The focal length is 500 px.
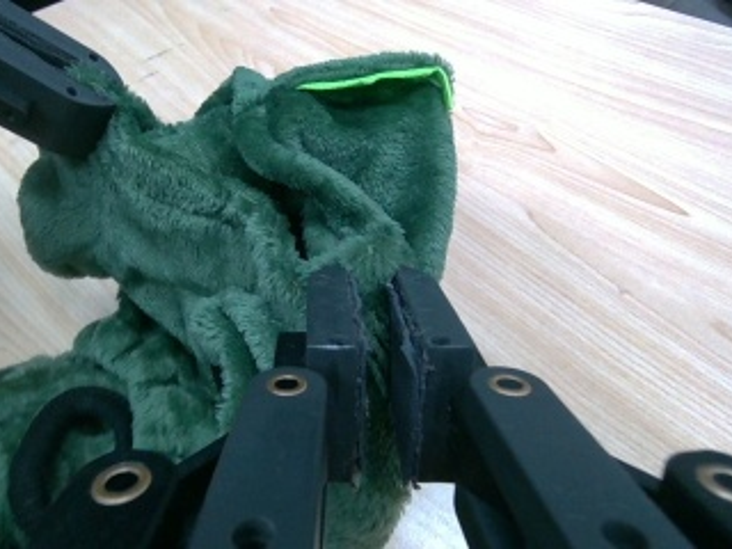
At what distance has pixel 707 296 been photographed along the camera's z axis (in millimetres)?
224

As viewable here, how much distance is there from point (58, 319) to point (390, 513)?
0.620 feet

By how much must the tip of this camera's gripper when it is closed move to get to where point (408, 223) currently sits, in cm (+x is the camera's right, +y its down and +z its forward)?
(1.1, -1.9, 0.8)

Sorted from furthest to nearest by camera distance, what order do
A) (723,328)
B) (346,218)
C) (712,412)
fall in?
1. (723,328)
2. (712,412)
3. (346,218)

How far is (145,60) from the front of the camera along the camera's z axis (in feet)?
1.16

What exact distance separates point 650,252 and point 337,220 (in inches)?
7.37

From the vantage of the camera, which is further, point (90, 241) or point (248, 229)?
point (90, 241)

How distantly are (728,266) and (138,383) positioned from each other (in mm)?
252

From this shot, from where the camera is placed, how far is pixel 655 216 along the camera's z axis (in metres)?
0.25

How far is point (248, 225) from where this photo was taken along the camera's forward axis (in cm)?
11.2

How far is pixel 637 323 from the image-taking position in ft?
0.71

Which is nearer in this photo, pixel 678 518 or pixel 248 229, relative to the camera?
pixel 678 518

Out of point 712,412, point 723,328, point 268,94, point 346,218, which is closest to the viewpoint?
point 346,218

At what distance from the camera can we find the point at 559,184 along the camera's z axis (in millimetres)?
266

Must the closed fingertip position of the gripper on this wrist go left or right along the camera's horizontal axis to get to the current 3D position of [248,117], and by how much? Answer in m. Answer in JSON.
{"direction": "left", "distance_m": 0.029}

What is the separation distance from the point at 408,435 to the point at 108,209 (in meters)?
0.11

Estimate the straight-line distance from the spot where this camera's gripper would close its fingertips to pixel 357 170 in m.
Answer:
0.04

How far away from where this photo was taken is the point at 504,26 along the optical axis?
0.37m

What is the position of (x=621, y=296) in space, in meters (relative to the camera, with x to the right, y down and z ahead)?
(0.109, 0.009, 0.224)

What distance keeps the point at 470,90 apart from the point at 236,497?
0.31 metres

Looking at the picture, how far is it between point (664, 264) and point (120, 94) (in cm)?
23.1

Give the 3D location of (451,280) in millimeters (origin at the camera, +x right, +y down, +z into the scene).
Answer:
(38, 3, 230)

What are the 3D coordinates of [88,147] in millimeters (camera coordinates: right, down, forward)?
(-80, -37, 136)

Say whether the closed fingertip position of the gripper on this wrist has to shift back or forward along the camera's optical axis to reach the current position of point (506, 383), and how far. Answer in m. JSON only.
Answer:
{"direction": "back", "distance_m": 0.040}

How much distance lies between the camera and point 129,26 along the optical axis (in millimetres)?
385

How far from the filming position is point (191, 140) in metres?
0.14
